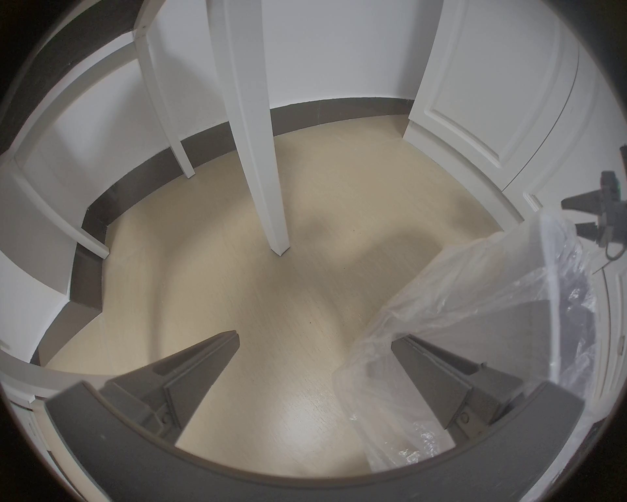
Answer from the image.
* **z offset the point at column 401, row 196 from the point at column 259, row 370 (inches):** 7
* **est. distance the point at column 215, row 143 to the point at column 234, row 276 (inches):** 16
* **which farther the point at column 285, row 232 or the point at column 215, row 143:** point at column 215, row 143
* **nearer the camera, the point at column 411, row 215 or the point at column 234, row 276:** point at column 234, row 276
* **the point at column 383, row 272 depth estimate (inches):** 11
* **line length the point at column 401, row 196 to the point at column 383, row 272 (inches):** 9
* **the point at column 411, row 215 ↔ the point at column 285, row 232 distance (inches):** 12
